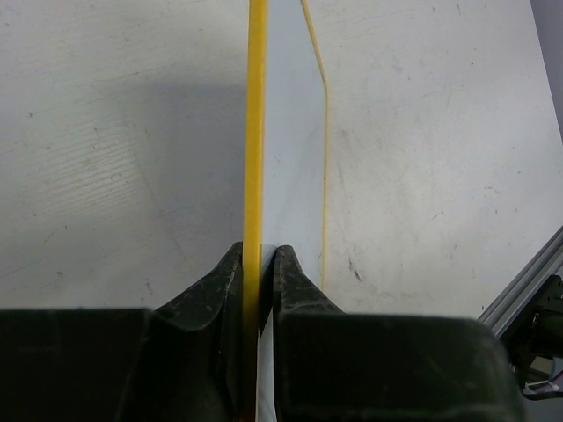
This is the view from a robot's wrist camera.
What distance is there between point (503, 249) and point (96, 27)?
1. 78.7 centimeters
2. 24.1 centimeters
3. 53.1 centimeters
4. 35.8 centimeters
3
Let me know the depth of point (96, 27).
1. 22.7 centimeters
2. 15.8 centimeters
1
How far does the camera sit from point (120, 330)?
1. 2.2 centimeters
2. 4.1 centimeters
2
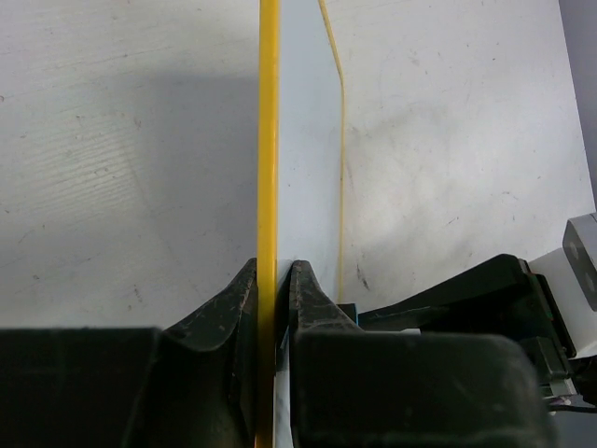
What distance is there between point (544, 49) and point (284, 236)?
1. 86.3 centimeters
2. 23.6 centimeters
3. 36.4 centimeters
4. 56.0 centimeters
4
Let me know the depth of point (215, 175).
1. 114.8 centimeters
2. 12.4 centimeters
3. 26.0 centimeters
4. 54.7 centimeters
3
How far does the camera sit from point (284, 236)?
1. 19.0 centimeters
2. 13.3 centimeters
2
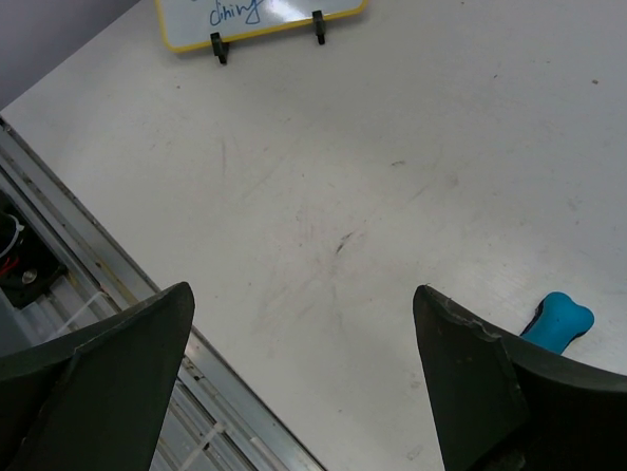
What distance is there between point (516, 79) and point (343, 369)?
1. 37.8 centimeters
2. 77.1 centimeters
1
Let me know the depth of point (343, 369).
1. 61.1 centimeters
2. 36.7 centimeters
2
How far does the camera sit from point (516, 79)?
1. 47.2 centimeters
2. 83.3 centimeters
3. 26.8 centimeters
1
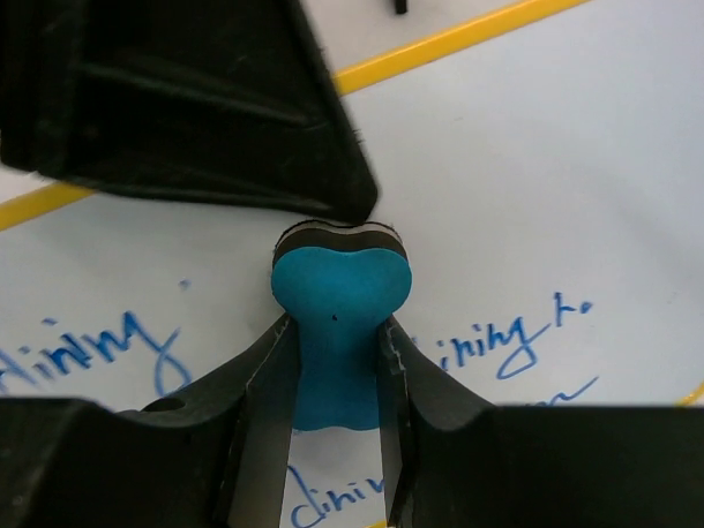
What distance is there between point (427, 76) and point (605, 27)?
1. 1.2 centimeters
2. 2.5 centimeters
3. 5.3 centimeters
3
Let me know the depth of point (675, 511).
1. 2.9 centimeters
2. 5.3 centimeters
1
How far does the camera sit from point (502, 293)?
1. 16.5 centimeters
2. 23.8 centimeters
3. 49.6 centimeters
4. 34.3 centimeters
1
